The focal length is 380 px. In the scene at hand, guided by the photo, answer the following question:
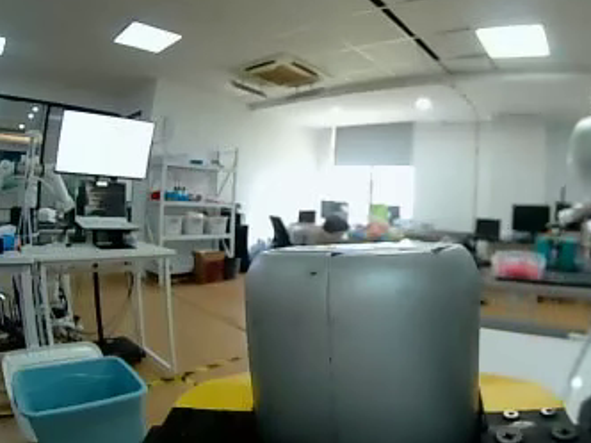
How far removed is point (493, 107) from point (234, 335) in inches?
162.65

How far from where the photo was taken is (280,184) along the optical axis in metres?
5.924

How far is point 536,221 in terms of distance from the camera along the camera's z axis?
4013 mm

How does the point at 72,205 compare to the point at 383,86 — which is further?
the point at 383,86

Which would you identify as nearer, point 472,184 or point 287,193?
point 472,184

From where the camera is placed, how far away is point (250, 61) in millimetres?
4016

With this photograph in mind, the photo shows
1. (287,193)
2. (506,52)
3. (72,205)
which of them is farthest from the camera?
(287,193)

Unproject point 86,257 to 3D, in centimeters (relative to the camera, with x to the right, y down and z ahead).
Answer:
(-101.6, 16.9, 160.9)

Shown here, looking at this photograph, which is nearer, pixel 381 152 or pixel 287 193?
pixel 381 152

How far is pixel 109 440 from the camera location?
110.6cm

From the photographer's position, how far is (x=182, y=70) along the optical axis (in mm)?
4296

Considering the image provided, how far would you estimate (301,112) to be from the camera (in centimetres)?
557.3

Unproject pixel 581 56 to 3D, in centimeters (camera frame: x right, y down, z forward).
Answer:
(262.6, -161.7, 256.3)

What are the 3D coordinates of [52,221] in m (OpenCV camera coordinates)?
(-2.169, 0.011, 2.828)

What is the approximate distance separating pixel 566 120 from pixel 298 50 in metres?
3.487

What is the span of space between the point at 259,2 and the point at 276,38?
67.3 centimetres

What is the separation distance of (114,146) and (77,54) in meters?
2.628

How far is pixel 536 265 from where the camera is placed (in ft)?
4.543

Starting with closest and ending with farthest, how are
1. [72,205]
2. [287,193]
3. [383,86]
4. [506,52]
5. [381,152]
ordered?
[72,205] < [506,52] < [383,86] < [381,152] < [287,193]

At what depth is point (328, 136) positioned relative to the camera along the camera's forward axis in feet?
19.769

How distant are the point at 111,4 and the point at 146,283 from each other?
296.7 centimetres

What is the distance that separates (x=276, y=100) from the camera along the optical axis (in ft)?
17.458

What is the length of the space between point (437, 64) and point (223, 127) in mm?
3080
